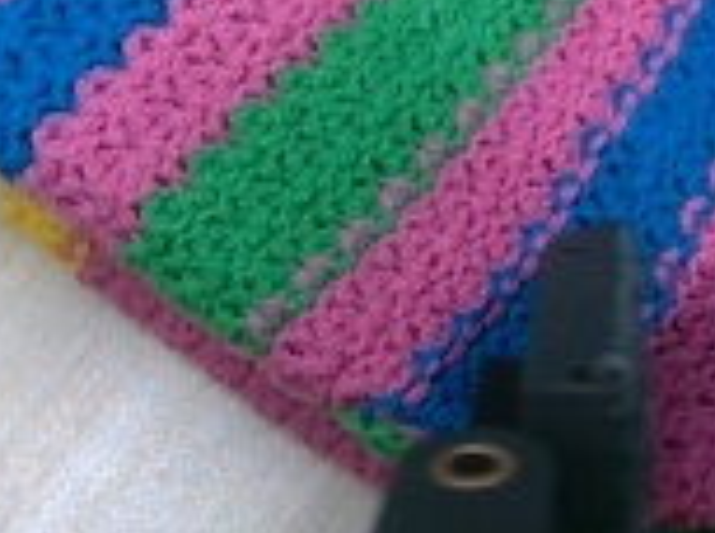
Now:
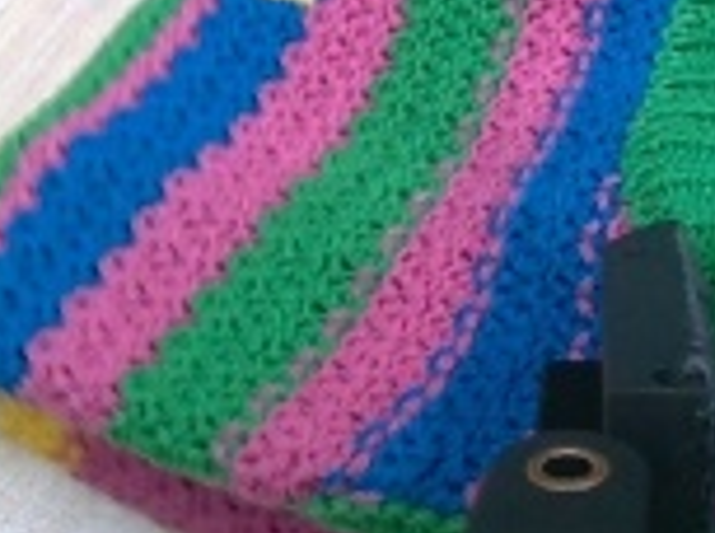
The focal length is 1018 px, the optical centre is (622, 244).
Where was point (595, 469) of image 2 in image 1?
on the gripper
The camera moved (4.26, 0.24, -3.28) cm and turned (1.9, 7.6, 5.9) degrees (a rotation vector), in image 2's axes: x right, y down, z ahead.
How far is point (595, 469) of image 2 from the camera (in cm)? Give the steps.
Same point in image 1: it moves with the camera, so can't triangulate
Depth by eye ≈ 7.0 cm
